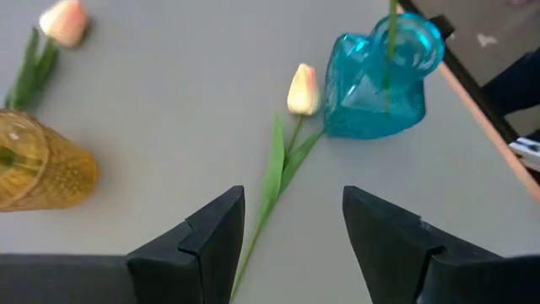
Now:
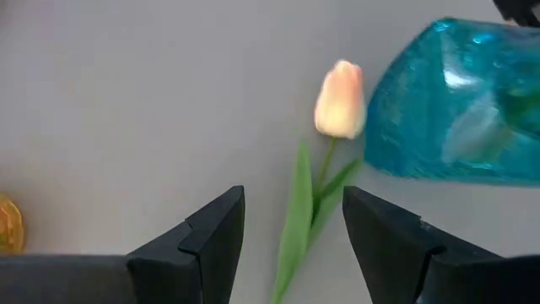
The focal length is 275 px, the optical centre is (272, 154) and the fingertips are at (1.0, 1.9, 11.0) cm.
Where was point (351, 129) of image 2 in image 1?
[309, 108]
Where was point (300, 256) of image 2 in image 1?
[276, 194]
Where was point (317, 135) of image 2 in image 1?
[289, 114]
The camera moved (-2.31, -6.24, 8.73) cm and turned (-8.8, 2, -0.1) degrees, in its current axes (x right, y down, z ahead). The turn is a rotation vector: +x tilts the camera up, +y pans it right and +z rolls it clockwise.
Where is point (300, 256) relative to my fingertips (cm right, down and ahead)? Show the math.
Match in image 1: (276, 194)
Lens distortion: small
Corrected for the turn = (276, 194) rotated by (8.8, -2, 0.1) degrees = (266, 151)
Shift in y = 151 - 256 = -105 px
Pixels from centre = 151 - 154 = -3 px
Depth = (focal length · move down - pixels from centre · move ahead) / shift = (275 · (-6.24) - (-3) · 8.73) / (-105) = (-1716 - (-26.19)) / (-105) = -1689.81 / (-105) = 16.1 cm
Right of the camera = (x - centre x) · depth / focal length = (300 - 272) · 16.1 / 275 = 1.6 cm
Down from the camera = (y - centre y) · depth / focal length = (256 - 154) · 16.1 / 275 = 6.0 cm
From the fingertips = (right, down, depth) - fingertips = (1.6, 6.0, 16.1) - (1.0, 1.9, 11.0) = (0.6, 4.1, 5.1) cm
If I closed now, would that point be between the fingertips? no
